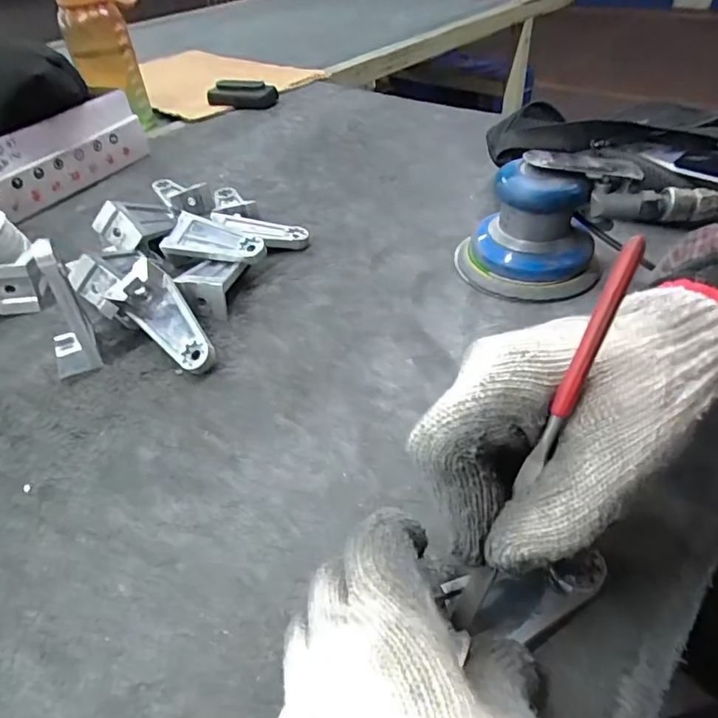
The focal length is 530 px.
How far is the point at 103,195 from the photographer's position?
60.5cm

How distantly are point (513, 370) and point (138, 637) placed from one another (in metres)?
0.211

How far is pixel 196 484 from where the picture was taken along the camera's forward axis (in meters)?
0.311

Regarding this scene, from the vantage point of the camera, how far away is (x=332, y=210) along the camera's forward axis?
0.568 meters

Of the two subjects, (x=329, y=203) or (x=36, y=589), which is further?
(x=329, y=203)

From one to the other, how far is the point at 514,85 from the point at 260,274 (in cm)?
143.3

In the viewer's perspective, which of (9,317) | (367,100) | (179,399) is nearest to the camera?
(179,399)

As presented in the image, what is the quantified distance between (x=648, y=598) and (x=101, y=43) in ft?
2.991

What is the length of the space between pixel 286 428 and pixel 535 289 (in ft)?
0.747

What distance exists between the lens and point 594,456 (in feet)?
0.629

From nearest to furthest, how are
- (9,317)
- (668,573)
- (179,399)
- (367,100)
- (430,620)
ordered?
(430,620), (668,573), (179,399), (9,317), (367,100)

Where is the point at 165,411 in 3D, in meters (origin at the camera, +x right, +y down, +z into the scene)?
(-0.131, 0.036, 0.357)

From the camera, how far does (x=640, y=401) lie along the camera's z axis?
19.6cm

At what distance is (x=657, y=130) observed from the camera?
1.681 ft

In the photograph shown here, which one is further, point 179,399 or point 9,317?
point 9,317

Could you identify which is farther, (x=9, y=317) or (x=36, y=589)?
(x=9, y=317)

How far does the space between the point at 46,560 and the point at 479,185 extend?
20.57 inches

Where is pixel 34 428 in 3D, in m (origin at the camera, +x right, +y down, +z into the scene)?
(-0.218, 0.047, 0.354)

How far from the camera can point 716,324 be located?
0.709 feet

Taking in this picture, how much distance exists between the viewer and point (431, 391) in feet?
1.150

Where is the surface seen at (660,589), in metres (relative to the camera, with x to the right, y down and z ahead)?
(0.142, 0.109, 0.249)

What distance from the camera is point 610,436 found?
19.3 centimetres

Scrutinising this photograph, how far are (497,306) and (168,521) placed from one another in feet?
0.928
